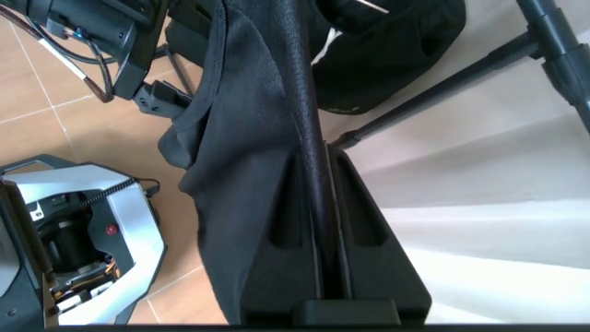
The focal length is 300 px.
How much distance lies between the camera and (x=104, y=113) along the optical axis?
3.748ft

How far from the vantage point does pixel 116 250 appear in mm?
891

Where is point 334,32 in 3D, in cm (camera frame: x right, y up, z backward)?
(6.9, 21.9, -48.8)

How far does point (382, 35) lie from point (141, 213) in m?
0.831

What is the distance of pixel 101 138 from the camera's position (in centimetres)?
112.5

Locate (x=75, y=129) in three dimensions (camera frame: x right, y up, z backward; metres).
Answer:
(-0.811, 0.135, -1.101)

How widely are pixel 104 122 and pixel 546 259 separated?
139.0 cm

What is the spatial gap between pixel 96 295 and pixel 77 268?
0.330 ft

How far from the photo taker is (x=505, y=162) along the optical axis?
56.2 cm

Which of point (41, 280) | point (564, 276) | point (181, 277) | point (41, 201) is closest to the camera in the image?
point (41, 280)

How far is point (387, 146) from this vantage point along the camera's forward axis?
855 millimetres

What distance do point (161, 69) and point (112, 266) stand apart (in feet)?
2.628

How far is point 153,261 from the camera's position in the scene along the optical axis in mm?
921

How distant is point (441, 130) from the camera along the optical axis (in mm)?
663

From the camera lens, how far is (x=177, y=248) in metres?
1.175

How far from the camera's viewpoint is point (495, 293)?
2.356ft

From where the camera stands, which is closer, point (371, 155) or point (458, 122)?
point (458, 122)

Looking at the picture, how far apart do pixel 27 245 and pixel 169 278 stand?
0.871 m

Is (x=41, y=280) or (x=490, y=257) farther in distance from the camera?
(x=490, y=257)

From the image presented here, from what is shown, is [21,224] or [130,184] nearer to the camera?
[21,224]

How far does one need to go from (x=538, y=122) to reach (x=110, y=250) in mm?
1086

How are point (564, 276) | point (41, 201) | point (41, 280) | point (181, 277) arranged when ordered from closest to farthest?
point (41, 280), point (564, 276), point (41, 201), point (181, 277)

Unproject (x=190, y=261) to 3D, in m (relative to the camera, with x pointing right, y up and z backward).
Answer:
(-0.409, -0.385, -1.190)
